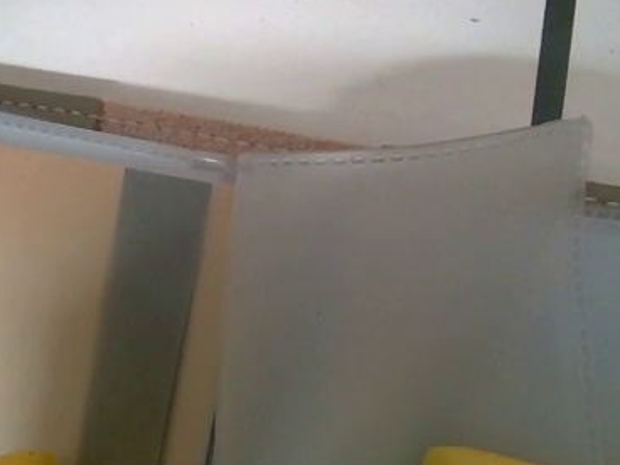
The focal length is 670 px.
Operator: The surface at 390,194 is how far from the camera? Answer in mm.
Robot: The surface at 390,194 sits about 92 millimetres away.
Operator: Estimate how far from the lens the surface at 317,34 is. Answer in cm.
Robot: Around 10.1 centimetres.
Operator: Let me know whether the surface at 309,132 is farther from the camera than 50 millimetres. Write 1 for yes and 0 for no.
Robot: 1
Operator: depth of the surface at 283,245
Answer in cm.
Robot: Looks like 9.2 centimetres.
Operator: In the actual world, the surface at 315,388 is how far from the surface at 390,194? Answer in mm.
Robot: Just about 28 millimetres.
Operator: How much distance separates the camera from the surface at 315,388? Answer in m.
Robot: I'd say 0.090 metres.
